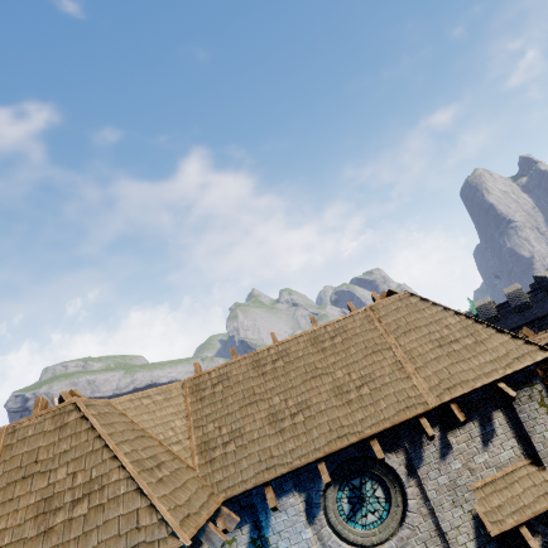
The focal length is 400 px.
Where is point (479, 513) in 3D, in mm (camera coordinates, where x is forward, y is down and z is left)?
(8564, 5626, -4777)

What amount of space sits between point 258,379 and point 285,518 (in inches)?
140

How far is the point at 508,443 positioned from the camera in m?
9.24

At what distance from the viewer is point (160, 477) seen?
8.02 metres

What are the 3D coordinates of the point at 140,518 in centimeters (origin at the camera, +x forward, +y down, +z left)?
(669, 409, 215)

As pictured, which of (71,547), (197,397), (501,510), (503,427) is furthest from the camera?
(197,397)

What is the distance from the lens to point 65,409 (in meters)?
8.97

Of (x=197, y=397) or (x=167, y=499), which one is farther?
(x=197, y=397)

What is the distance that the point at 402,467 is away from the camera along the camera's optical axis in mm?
9177

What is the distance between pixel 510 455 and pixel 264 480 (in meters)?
6.06

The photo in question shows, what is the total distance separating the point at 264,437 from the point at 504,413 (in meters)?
6.10

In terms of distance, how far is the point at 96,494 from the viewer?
725cm

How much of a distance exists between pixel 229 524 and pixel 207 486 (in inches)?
37.4

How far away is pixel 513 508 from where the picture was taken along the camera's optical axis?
8455mm

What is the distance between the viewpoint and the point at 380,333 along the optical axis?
37.0 ft

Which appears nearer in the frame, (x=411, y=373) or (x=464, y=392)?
(x=464, y=392)

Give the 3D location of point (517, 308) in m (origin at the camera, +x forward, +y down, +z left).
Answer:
(29.95, 3.02, -19.37)

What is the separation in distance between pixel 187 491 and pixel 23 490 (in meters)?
2.89

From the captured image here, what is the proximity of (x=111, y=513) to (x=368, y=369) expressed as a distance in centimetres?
653

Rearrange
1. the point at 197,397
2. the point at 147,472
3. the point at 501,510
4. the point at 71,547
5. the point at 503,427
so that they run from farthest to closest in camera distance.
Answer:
the point at 197,397 → the point at 503,427 → the point at 501,510 → the point at 147,472 → the point at 71,547

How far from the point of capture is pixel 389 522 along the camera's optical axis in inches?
354

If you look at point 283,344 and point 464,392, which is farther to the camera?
point 283,344

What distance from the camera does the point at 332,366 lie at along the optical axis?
10.9 m
